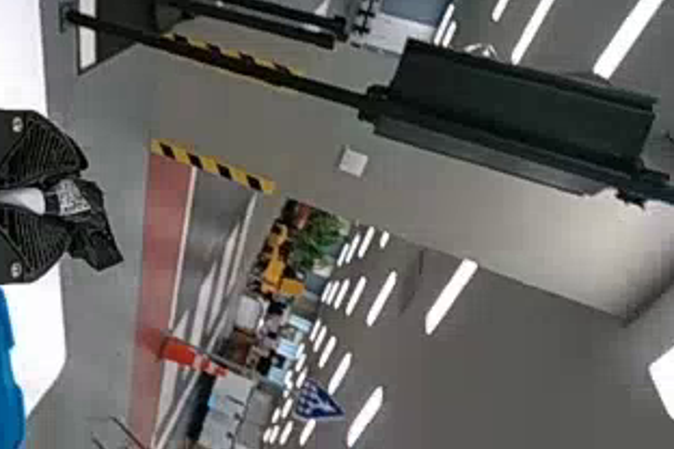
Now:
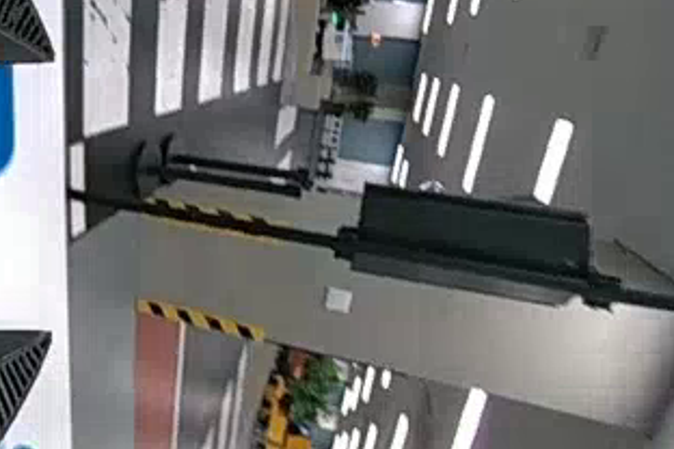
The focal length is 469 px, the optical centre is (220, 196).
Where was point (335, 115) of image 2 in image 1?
out of view
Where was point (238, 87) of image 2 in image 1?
out of view
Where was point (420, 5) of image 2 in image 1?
out of view
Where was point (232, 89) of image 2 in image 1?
out of view
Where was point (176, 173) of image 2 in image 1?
[199, 8]
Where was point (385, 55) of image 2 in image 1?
out of view
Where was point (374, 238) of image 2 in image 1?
[406, 102]
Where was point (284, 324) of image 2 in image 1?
[294, 181]
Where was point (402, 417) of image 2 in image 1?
[392, 274]
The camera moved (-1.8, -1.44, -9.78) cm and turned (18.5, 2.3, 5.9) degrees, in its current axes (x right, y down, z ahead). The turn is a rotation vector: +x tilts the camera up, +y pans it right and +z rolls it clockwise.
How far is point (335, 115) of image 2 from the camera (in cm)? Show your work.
Match in image 1: out of view, so can't triangulate
Estimated depth ~ 1114.4 cm
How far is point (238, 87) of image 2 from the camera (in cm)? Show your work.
Match in image 1: out of view, so can't triangulate
Estimated depth ~ 431.3 cm
